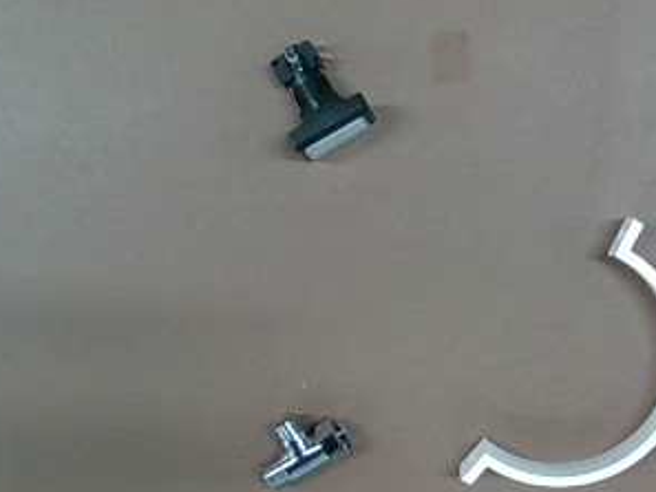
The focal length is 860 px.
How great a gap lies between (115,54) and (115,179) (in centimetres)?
7.5

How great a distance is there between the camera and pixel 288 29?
1.761 feet

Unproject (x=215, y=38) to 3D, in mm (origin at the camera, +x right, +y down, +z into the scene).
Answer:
(-65, -123, 543)

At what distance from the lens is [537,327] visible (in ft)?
1.729

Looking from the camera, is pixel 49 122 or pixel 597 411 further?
pixel 49 122

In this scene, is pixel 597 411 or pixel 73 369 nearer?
pixel 597 411

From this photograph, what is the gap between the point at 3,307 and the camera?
569 mm

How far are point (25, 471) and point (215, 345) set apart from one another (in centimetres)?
15.4

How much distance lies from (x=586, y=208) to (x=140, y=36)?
29.0 centimetres

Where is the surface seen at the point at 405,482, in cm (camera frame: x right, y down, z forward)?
(5.0, 15.4, 54.3)

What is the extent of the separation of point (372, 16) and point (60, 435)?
0.331 metres

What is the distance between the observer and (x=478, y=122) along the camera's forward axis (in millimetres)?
525

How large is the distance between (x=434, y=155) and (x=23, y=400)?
307 mm

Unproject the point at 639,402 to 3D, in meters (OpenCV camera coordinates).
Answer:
(0.199, 0.099, 0.521)

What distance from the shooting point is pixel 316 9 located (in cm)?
53.4

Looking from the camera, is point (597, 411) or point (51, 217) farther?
point (51, 217)

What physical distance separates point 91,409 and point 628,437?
346 millimetres

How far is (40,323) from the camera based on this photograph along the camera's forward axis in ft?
1.859

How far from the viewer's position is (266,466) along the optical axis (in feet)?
1.818

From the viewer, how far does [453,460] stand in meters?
0.538

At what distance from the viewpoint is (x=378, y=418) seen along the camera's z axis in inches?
21.37
